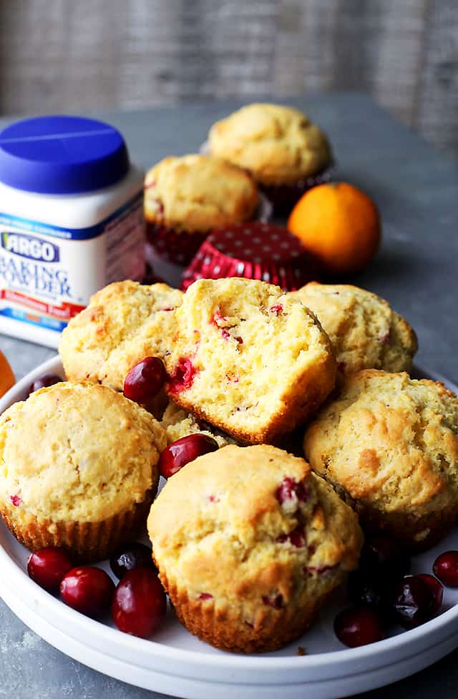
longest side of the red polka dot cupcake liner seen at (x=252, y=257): 2.5 in
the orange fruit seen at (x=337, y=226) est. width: 2.1 in
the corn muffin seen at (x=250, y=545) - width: 2.7 in
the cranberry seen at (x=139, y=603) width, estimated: 0.7 in
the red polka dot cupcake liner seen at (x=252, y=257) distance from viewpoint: 27.3 in
